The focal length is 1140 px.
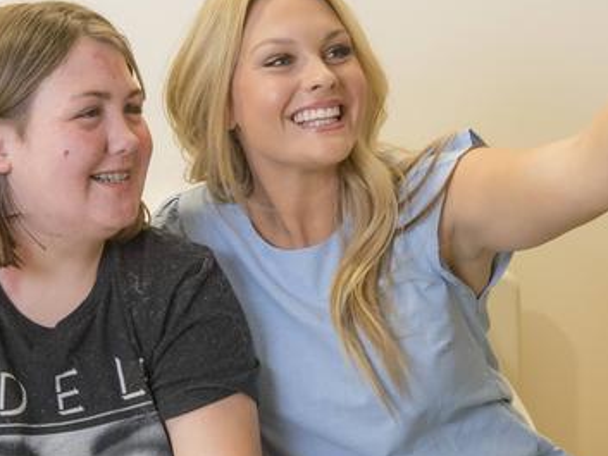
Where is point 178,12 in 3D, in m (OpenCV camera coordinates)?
(-0.24, -0.42, 2.19)

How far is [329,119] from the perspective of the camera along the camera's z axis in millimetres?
1564

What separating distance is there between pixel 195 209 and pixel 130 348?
1.05ft

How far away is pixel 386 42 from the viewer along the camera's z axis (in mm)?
2229

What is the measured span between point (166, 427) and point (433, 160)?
0.52 meters

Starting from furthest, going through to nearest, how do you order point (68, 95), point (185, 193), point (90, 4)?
1. point (90, 4)
2. point (185, 193)
3. point (68, 95)

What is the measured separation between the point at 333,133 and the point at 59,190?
15.3 inches

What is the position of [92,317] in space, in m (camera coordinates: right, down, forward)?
(-0.27, 0.11, 1.44)

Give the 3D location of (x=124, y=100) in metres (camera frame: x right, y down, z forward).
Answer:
(-0.23, -0.16, 1.43)

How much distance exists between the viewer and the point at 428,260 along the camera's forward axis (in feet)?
5.10

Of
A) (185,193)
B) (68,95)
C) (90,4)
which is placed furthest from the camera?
(90,4)

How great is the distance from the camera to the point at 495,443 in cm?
159

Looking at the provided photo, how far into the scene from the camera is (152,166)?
2255mm

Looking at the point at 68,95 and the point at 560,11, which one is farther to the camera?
the point at 560,11

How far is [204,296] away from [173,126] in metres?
0.38

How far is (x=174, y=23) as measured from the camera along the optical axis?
220cm

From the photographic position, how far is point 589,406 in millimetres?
2421

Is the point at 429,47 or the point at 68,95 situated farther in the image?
the point at 429,47

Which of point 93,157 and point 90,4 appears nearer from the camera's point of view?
point 93,157

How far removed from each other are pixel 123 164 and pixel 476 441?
615 mm

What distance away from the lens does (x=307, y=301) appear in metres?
1.56

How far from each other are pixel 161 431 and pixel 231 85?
19.8 inches

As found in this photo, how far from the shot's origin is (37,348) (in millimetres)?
1413
